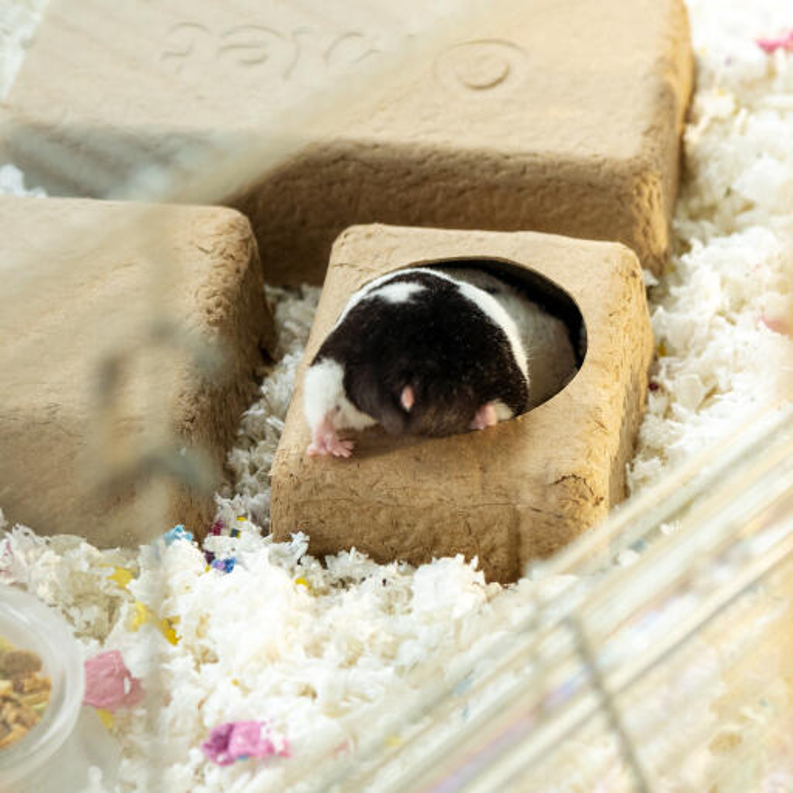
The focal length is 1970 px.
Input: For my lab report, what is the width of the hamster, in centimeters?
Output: Approximately 4.9cm.
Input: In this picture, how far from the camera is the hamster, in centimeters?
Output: 56.9cm or so.
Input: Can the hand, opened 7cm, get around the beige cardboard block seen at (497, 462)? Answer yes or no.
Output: No
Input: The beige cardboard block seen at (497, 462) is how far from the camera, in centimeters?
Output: Depth: 57.6cm.
